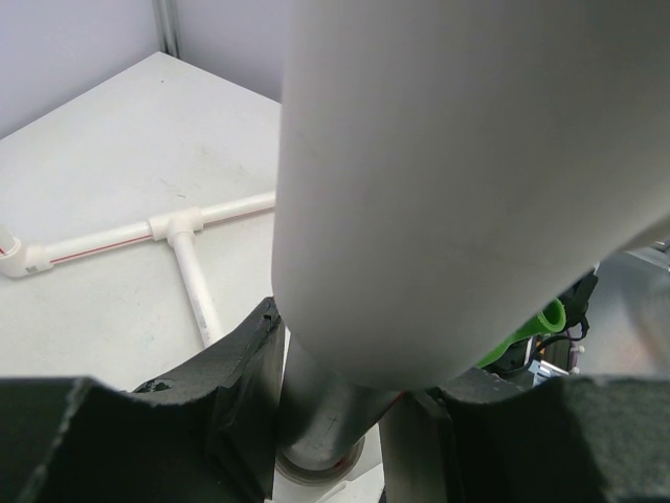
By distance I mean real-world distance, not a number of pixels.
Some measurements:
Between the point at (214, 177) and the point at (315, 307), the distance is 55.4cm.
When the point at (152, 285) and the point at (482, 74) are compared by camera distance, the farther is the point at (152, 285).
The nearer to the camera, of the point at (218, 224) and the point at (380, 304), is the point at (380, 304).
